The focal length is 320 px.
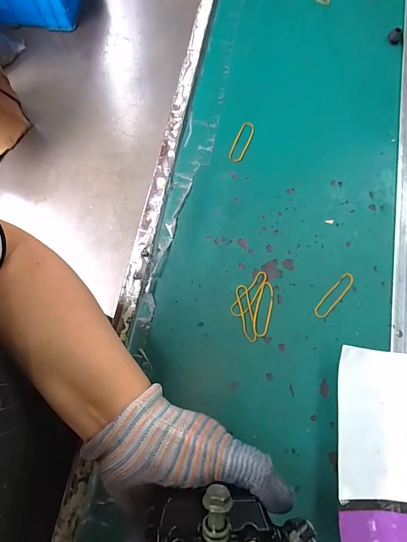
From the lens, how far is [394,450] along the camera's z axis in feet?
0.953

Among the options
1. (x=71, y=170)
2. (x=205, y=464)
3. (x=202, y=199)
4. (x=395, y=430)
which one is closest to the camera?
(x=205, y=464)

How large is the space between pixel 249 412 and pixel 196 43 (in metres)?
0.464

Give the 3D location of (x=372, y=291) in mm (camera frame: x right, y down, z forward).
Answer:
(181, 22, 340)

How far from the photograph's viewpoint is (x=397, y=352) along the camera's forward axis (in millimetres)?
315

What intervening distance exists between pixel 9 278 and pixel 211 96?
32.2 cm

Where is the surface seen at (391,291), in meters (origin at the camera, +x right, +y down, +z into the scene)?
(0.201, 0.022, 0.340)

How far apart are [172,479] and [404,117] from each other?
1.537ft

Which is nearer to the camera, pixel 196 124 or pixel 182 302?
pixel 182 302

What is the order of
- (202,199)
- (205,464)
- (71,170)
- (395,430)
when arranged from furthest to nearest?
(71,170) → (202,199) → (395,430) → (205,464)

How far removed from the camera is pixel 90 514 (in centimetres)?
28.0

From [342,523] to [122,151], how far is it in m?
1.357

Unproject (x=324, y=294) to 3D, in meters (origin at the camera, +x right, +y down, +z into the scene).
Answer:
(0.128, 0.025, 0.337)

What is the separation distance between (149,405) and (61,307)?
10.6cm

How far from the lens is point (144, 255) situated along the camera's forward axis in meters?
0.344

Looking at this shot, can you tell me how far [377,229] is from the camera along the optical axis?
1.172 ft

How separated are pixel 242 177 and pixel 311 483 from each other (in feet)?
1.048

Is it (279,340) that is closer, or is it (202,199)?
(279,340)

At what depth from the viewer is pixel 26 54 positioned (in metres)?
1.452

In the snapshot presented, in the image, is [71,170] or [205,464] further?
[71,170]

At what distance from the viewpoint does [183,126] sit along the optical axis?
15.49 inches

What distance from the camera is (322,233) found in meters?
0.358

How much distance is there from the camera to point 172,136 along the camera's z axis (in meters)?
0.388
